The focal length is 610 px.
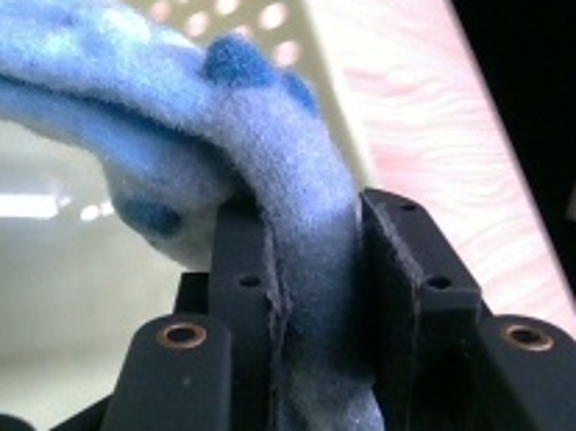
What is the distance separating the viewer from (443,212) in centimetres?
43.9

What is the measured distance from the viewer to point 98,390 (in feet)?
0.608

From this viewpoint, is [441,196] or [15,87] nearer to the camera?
[15,87]

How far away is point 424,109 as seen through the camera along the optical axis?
0.481 m

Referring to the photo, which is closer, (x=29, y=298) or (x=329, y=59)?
(x=29, y=298)

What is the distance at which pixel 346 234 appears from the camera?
86 millimetres

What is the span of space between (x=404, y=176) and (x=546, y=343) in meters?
0.354

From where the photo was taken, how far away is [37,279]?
0.182 metres

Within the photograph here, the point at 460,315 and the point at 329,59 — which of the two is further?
the point at 329,59

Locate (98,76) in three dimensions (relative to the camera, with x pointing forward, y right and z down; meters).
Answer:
(0.083, -0.026, -0.019)

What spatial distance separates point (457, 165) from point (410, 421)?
1.464 ft

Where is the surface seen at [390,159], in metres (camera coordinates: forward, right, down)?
(0.401, 0.068, -0.037)

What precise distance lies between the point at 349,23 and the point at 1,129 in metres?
0.294

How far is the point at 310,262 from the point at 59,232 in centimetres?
13.4

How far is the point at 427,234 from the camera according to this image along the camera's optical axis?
7.9 cm

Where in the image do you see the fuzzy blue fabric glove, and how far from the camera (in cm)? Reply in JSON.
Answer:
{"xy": [134, 90], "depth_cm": 8.3}

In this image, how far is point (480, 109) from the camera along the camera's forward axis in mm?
592

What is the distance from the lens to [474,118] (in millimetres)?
573
